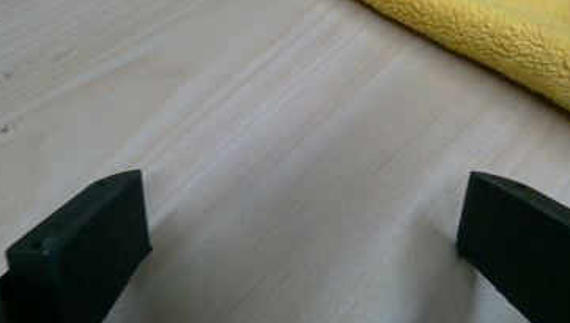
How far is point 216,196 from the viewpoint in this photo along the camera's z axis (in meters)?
0.104

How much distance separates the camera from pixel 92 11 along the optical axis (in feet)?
0.462

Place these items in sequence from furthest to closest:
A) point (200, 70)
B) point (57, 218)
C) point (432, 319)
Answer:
1. point (200, 70)
2. point (432, 319)
3. point (57, 218)

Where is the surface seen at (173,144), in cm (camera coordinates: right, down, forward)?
(-3.7, -0.6, 11.2)

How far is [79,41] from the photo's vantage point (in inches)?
5.22

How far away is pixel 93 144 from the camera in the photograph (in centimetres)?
11.1

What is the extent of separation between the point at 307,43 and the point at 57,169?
0.100m

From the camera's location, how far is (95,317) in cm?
6.4

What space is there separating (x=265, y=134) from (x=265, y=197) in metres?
0.023

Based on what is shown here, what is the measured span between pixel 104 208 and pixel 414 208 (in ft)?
0.278

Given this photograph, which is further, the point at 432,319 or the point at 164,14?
the point at 164,14

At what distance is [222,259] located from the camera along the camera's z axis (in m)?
0.096

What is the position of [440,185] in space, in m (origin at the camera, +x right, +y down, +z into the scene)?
(0.049, 0.007, 0.109)

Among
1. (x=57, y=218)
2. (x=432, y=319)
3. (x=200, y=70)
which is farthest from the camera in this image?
(x=200, y=70)

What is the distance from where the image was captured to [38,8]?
0.462 ft

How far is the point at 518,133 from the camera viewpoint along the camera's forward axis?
0.390 feet

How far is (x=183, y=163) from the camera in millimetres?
109

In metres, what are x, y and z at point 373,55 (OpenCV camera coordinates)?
(0.034, -0.041, 0.134)

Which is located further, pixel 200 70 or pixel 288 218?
pixel 200 70

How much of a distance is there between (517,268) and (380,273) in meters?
0.033

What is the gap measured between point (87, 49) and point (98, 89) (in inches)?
0.86

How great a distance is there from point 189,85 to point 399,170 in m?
0.079

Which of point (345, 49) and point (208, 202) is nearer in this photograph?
point (208, 202)
